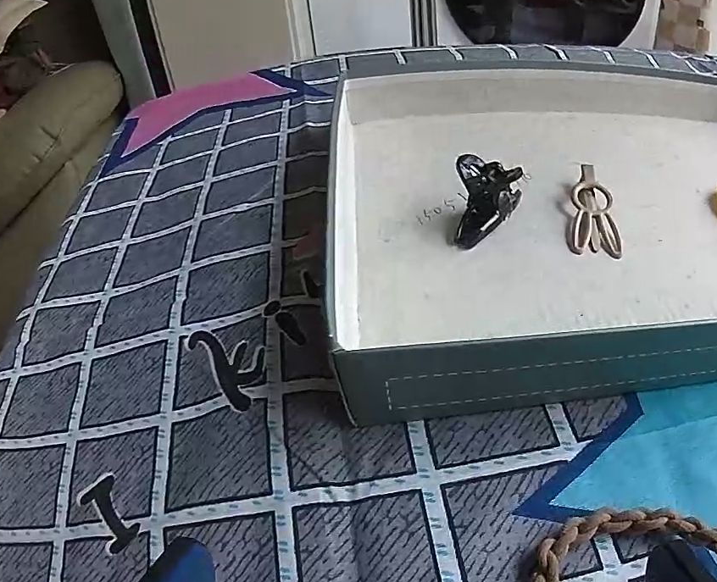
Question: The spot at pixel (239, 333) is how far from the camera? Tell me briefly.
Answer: I'd say 19.1 cm.

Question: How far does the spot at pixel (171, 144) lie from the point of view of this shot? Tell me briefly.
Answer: Looks like 33.6 cm.

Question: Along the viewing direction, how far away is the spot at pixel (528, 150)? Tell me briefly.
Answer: It's roughly 25.6 cm from the lens.

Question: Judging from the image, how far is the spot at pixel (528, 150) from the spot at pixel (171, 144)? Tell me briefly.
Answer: Estimated: 23.0 cm.

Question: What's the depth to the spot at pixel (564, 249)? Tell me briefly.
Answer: Depth: 19.6 cm.

